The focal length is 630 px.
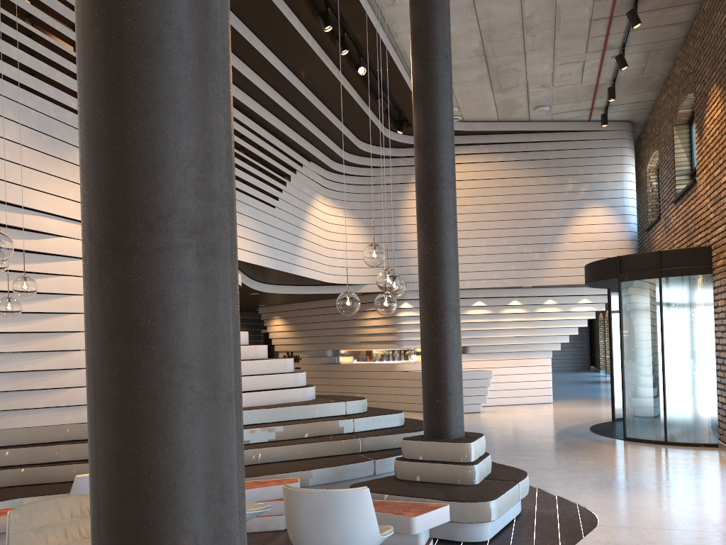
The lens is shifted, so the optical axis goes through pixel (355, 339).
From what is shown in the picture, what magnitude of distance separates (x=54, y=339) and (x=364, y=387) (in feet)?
32.3

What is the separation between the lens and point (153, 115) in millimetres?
1409

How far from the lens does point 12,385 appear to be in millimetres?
5815

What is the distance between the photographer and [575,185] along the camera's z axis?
1336 centimetres

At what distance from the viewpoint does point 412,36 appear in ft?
18.9

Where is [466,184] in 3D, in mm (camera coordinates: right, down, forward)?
(2388, -3356, 13519)

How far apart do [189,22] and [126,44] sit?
0.16 m

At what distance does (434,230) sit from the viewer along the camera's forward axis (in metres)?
5.64

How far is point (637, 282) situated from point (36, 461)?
319 inches

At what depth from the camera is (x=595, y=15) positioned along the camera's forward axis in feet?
29.2

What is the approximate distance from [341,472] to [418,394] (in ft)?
25.9

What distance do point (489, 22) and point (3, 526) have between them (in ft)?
28.4

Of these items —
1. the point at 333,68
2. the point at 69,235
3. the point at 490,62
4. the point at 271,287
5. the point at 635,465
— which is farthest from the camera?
the point at 271,287

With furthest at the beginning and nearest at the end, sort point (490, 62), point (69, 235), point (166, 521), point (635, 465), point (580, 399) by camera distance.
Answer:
point (580, 399)
point (490, 62)
point (635, 465)
point (69, 235)
point (166, 521)

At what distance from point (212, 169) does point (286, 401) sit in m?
6.11

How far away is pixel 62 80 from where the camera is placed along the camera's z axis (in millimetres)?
5937

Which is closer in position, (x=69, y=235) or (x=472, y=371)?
(x=69, y=235)

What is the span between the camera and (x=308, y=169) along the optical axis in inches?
479

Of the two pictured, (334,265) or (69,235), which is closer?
(69,235)

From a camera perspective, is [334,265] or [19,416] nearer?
[19,416]

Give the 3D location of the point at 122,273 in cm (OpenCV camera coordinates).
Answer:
(-52, -15, 141)

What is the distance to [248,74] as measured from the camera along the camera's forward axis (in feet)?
29.2

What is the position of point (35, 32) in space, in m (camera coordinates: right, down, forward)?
(-2.90, -2.79, 5.67)
